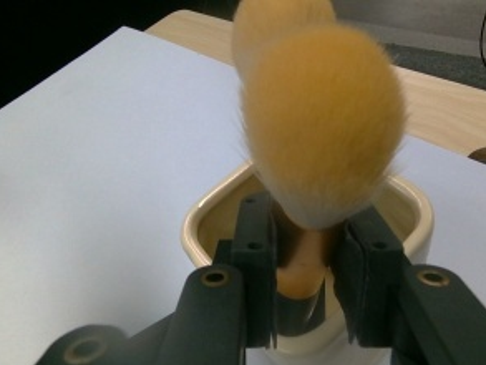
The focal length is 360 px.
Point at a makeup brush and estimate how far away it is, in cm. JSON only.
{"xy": [322, 108], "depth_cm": 6.1}
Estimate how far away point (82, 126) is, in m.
0.41
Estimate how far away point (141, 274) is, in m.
0.27
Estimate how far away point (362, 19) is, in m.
1.56
